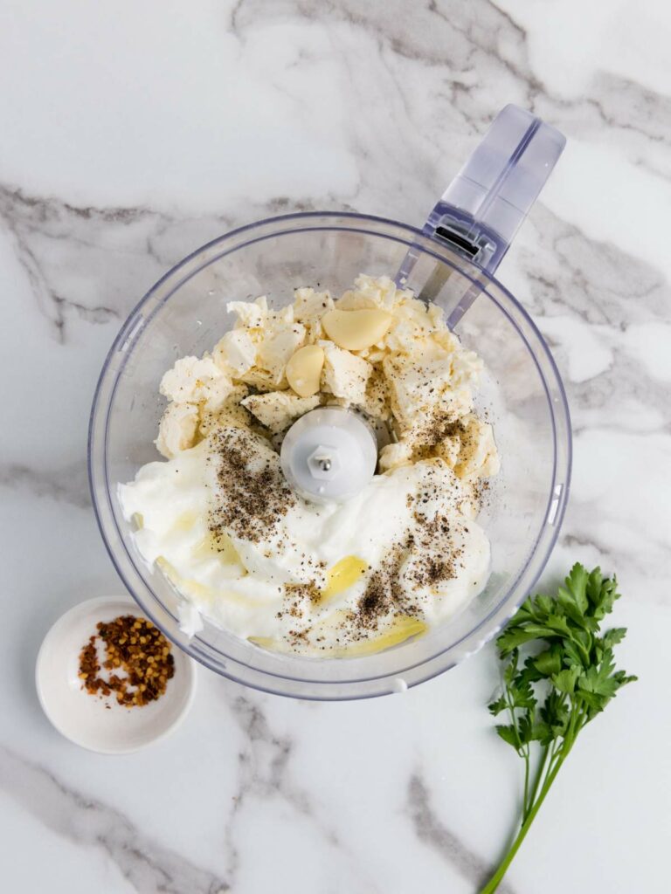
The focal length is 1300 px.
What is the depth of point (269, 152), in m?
0.596
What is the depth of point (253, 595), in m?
0.544
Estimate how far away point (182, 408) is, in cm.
55.1
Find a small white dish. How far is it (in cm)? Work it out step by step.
Position in the image: (94, 709)
Edges: (47, 634), (162, 738)
Size in pixels = sqrt((162 - 47)^2 + (738 - 634)^2) = 155 px
Physical size: about 7.1 cm
Depth = focal length * physical size / size in pixels = 1300 * 7.1 / 155 = 59.5 cm
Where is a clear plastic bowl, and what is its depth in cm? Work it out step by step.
Position in the image: (335, 267)
Edges: (142, 299), (543, 564)
Size in pixels = sqrt((543 - 142)^2 + (564 - 299)^2) = 481 px
Physical size: about 20.8 cm
Depth = focal length * physical size / size in pixels = 1300 * 20.8 / 481 = 56.2 cm
